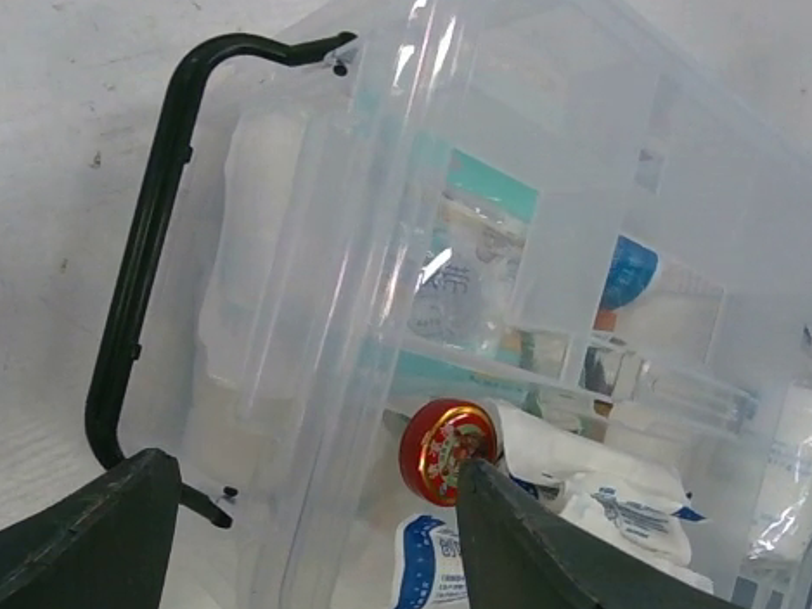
Prompt: What sign is the black side clip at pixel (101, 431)'s horizontal offset from centre if leftward counts as positive, negative or positive?
Response: Positive

Prompt: If the black side clip were pushed sideways toward the image's nearest edge, would it go left or right?
Response: Left

